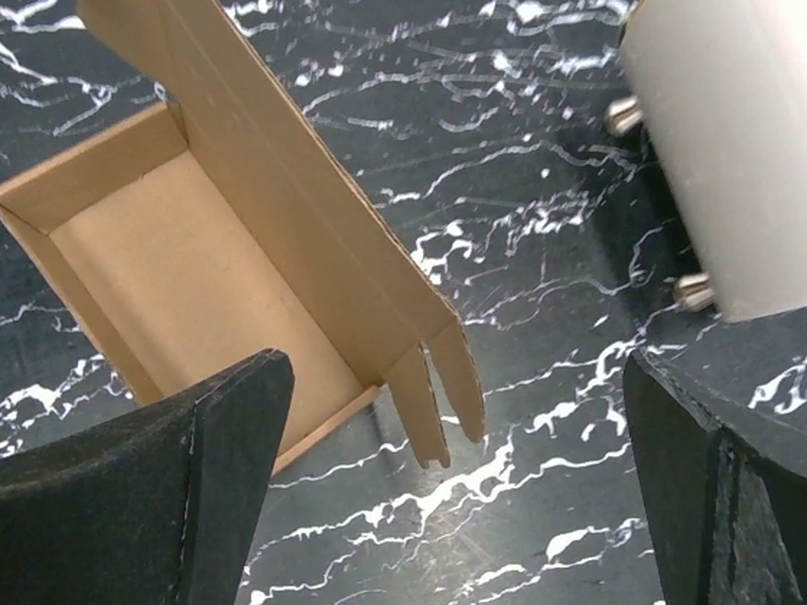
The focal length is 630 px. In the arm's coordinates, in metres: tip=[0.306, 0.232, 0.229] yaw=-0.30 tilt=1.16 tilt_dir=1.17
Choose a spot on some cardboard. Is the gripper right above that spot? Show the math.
Cardboard: at (202, 233)
Going straight down, the gripper lands at: (381, 423)
Error right in the picture ≈ -0.104 m
Error up in the picture ≈ 0.104 m
Picture right, in the arm's axes = (cos(yaw), sin(yaw)) = (cos(-0.30), sin(-0.30)) = (0.955, -0.296)
Picture up, in the arm's axes = (-sin(yaw), cos(yaw)) = (0.296, 0.955)
Move = error right * picture right + error up * picture up = -0.104 * (0.955, -0.296) + 0.104 * (0.296, 0.955) = (-0.069, 0.130) m
Goal = tip + move = (0.306, 0.232) + (-0.069, 0.130) = (0.237, 0.362) m
Length of the move = sqrt((-0.069)^2 + 0.130^2) = 0.147 m
Lined up (within 0.02 m)? 0.147 >= 0.02, so no
